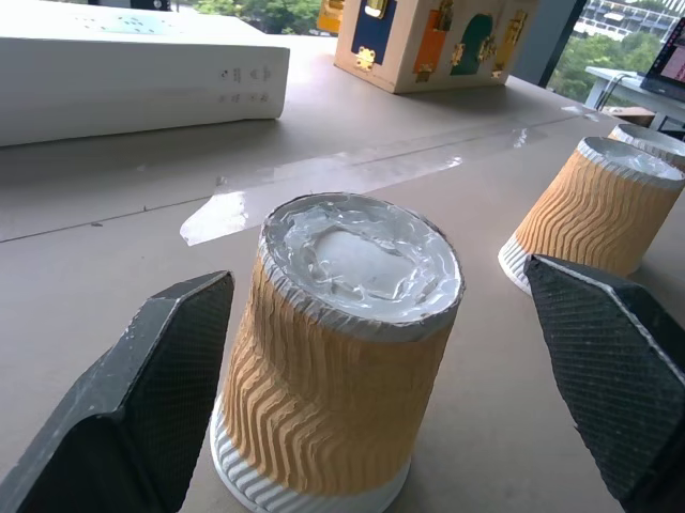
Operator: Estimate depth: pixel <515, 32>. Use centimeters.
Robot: 60.8
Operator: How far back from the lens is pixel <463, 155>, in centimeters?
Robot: 40.8
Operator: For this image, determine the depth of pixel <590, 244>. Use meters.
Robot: 0.226
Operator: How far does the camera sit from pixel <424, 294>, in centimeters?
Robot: 9.3
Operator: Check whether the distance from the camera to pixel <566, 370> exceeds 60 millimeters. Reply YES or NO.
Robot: YES
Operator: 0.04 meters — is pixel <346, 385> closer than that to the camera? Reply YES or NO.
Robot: NO
